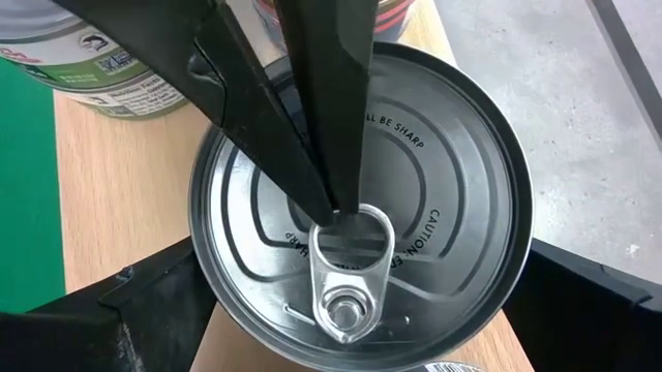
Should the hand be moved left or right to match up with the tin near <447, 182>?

Right

